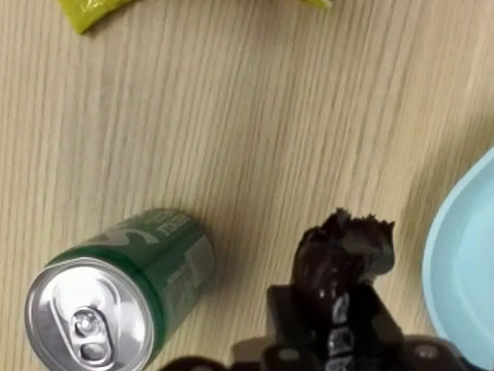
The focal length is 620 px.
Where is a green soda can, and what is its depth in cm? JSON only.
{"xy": [113, 298], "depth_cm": 23.0}
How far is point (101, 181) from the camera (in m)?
0.332
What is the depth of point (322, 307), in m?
0.151
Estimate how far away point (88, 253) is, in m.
0.231
